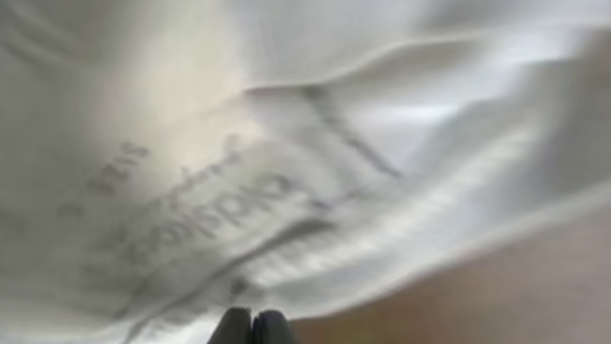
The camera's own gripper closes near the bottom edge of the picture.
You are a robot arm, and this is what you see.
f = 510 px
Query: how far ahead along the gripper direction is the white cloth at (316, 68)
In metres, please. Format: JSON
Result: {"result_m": 0.035}
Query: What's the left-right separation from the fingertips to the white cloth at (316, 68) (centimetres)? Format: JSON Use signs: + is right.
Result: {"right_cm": 1.4}
